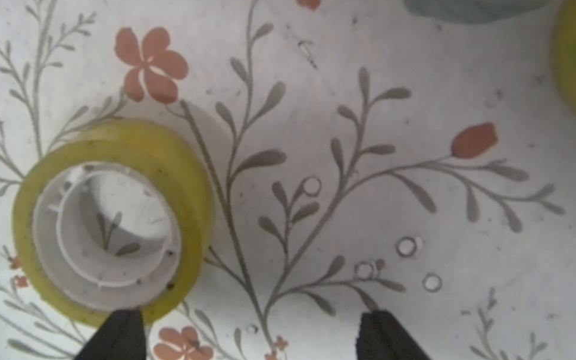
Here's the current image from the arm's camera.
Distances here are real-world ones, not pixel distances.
Q1. Could you work out the distance between the point at (x=106, y=276) and the point at (x=153, y=69)?
A1. 50 millimetres

Q2. Could you work out the distance between the point at (x=138, y=60) and the point at (x=146, y=275)?
A2. 50 millimetres

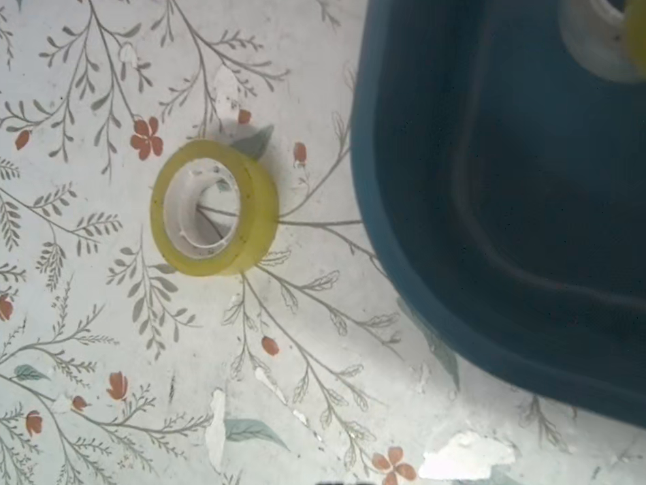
Q3. Could you work out the distance between the box at (x=579, y=248) and the loose tape at (x=215, y=208)?
A3. 139 millimetres

Q4. Could you work out the distance between the point at (x=97, y=209) and the point at (x=278, y=285)?
A4. 101 millimetres

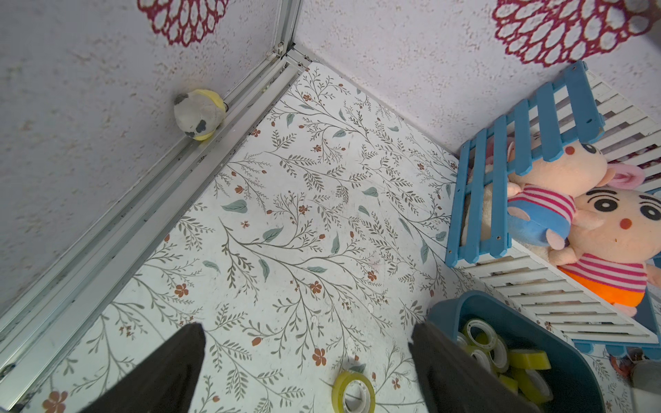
Q5. Could you work out the distance between the point at (x=119, y=313) and the loose roll at (x=354, y=391)?
A5. 273 millimetres

Q6. Could you work out the distance between the point at (x=293, y=336) and the point at (x=196, y=176)?
A6. 239 millimetres

